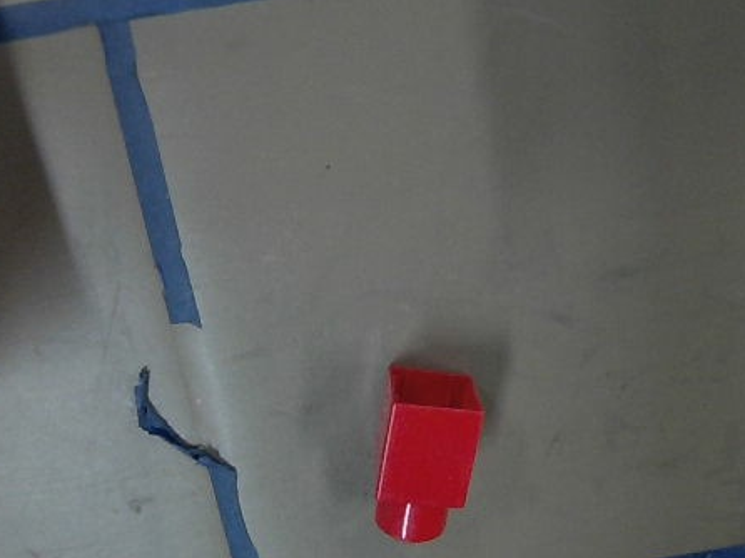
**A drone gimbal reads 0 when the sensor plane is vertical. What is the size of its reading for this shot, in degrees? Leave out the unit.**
74

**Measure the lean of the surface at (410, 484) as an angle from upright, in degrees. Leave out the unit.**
88

